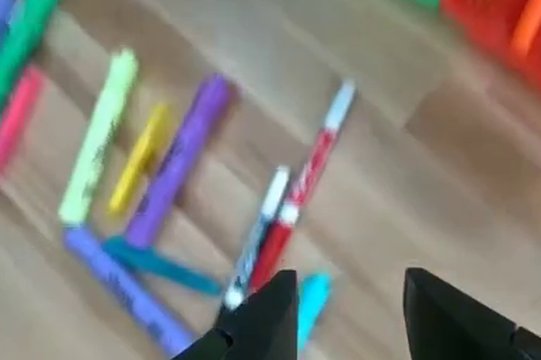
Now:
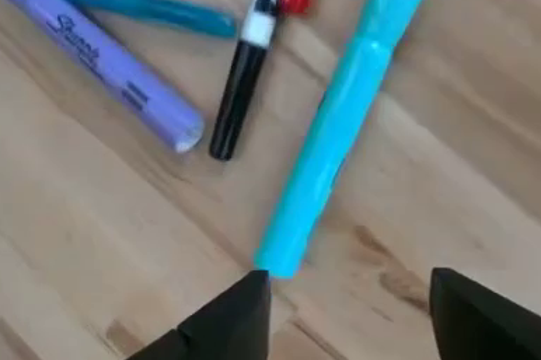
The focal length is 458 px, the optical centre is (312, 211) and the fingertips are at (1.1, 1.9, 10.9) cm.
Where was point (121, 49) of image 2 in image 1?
[148, 296]
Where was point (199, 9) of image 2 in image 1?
[199, 277]
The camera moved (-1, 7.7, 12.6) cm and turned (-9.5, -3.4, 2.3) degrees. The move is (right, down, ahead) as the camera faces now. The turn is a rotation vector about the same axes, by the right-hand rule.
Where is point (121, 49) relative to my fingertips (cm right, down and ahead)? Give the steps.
Same point in image 1: (148, 296)
Lens distortion: small
Corrected for the turn = (148, 296) rotated by (9.5, 3.4, -2.3) degrees = (183, 224)
Disparity in y = 224 - 49 = 175 px
Pixels from centre = 224 - 211 = 13 px
Depth = (focal length * move down - pixels from centre * move ahead) / disparity = (458 * 7.7 - 13 * 12.6) / 175 = (3526.6 - 163.8) / 175 = 3362.8 / 175 = 19.2 cm
Right of the camera = (x - centre x) * depth / focal length = (121 - 312) * 19.2 / 458 = -8.0 cm
Down from the camera = (y - centre y) * depth / focal length = (49 - 211) * 19.2 / 458 = -6.8 cm
From the fingertips = (right, down, depth) - fingertips = (-8.0, -6.8, 19.2) - (1.1, 1.9, 10.9) = (-9.1, -8.7, 8.3) cm
Would the fingertips close on that exact spot? no
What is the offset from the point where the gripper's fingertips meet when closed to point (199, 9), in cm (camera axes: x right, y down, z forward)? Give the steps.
Same point in image 1: (199, 277)
Lens distortion: small
Corrected for the turn = (199, 277) rotated by (9.5, 3.4, -2.3) degrees = (230, 204)
Disparity in y = 204 - 9 = 195 px
Pixels from centre = 204 - 211 = -7 px
Depth = (focal length * move down - pixels from centre * move ahead) / disparity = (458 * 7.7 - (-7) * 12.6) / 195 = (3526.6 - (-88.2)) / 195 = 3614.8 / 195 = 18.5 cm
Right of the camera = (x - centre x) * depth / focal length = (199 - 312) * 18.5 / 458 = -4.6 cm
Down from the camera = (y - centre y) * depth / focal length = (9 - 211) * 18.5 / 458 = -8.2 cm
From the fingertips = (right, down, depth) - fingertips = (-4.6, -8.2, 18.5) - (1.1, 1.9, 10.9) = (-5.7, -10.1, 7.6) cm
Would the fingertips close on that exact spot? no
